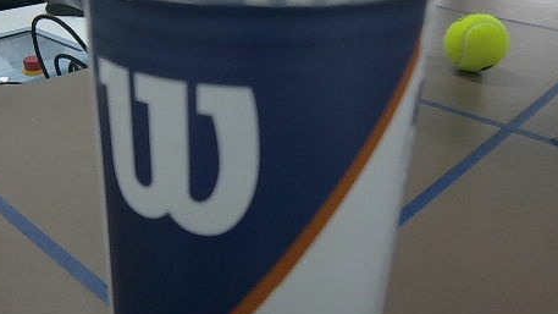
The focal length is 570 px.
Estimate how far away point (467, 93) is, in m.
0.603
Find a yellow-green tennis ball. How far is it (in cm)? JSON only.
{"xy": [476, 42], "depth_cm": 62.8}
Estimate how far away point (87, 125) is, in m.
0.519
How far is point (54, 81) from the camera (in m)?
0.611
